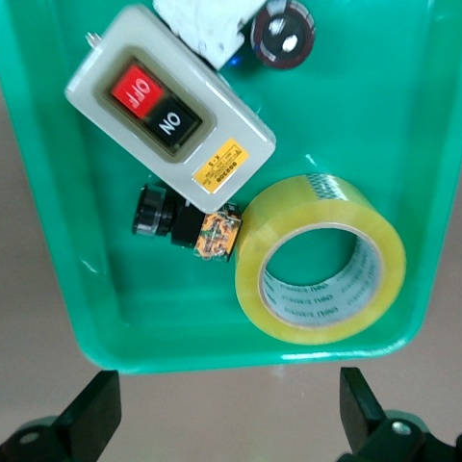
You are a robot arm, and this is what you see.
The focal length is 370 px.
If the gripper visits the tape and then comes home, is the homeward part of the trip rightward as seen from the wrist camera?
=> no
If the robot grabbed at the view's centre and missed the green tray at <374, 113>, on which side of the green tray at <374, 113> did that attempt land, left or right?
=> left
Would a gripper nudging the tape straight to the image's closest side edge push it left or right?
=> right
